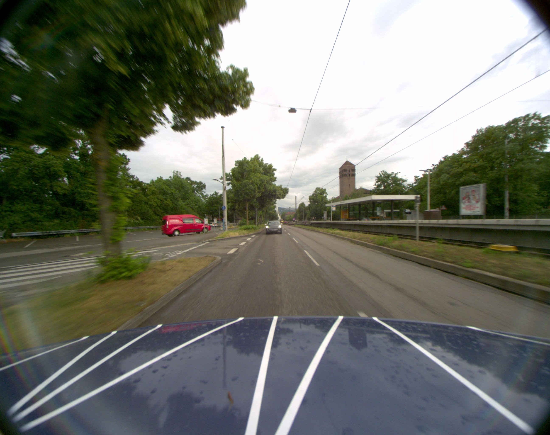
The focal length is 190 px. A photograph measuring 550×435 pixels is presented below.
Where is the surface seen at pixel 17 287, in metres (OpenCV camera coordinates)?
(-7.78, 2.05, 5.82)

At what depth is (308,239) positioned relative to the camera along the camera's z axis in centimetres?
1417

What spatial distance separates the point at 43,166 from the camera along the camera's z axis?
16339mm

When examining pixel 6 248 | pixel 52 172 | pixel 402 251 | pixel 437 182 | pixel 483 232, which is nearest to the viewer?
pixel 402 251

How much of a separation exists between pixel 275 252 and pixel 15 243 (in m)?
21.6

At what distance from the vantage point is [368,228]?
68.9 feet

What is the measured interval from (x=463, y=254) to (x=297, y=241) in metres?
8.64

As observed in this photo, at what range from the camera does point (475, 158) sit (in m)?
27.5

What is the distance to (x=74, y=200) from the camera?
73.9 ft

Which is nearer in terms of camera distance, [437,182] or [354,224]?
[354,224]

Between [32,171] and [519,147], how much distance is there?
51.6 metres

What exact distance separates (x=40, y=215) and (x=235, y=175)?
18648 mm

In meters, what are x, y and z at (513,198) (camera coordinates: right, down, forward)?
(31.03, -2.79, 25.22)

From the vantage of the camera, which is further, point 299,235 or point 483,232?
point 299,235

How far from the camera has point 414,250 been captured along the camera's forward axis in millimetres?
7387

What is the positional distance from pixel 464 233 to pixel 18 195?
34271 mm

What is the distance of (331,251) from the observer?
30.5ft

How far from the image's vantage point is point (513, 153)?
24.1m

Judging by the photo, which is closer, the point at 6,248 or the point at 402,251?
the point at 402,251

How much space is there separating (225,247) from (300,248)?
14.9ft

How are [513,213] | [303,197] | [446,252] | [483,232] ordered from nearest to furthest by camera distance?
[446,252] → [483,232] → [513,213] → [303,197]

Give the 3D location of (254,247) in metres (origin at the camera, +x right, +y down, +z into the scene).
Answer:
(-1.24, 1.63, 11.32)

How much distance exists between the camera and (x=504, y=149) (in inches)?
973
